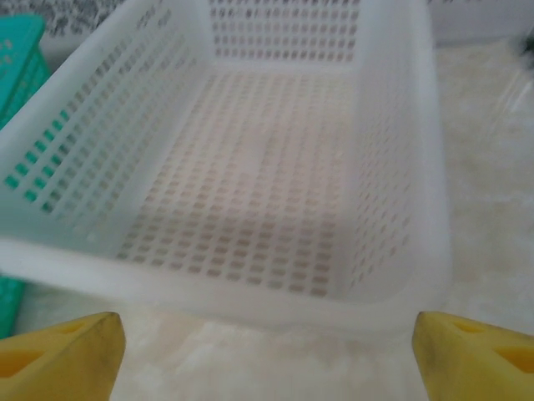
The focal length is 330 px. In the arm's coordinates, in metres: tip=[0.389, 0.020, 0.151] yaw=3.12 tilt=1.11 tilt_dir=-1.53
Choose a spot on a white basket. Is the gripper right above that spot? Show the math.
White basket: pixel (229, 159)
Where the gripper would land: (294, 395)
Error right in the image ~ -0.050 m
Error up in the image ~ 0.197 m
Image right, in the arm's axes = (cos(yaw), sin(yaw)) = (cos(3.12), sin(3.12)) = (-1.000, 0.022)
Image up, in the arm's axes = (-sin(yaw), cos(yaw)) = (-0.022, -1.000)
Move = error right * image right + error up * image up = -0.050 * (-1.000, 0.022) + 0.197 * (-0.022, -1.000) = (0.046, -0.198) m
New position = tip + move = (0.389, 0.020) + (0.046, -0.198) = (0.435, -0.178) m
Distance to move = sqrt(0.046**2 + (-0.198)**2) = 0.203 m
Lined up (within 0.02 m)? 0.203 >= 0.02, so no
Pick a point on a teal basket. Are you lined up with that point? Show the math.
Teal basket: pixel (25, 71)
Where the gripper would land: (294, 395)
Error right in the image ~ -0.206 m
Error up in the image ~ 0.226 m
Image right, in the arm's axes = (cos(yaw), sin(yaw)) = (cos(3.12), sin(3.12)) = (-1.000, 0.022)
Image up, in the arm's axes = (-sin(yaw), cos(yaw)) = (-0.022, -1.000)
Move = error right * image right + error up * image up = -0.206 * (-1.000, 0.022) + 0.226 * (-0.022, -1.000) = (0.201, -0.231) m
New position = tip + move = (0.389, 0.020) + (0.201, -0.231) = (0.590, -0.211) m
Distance to move = sqrt(0.201**2 + (-0.231)**2) = 0.306 m
Lined up (within 0.02 m)? 0.306 >= 0.02, so no
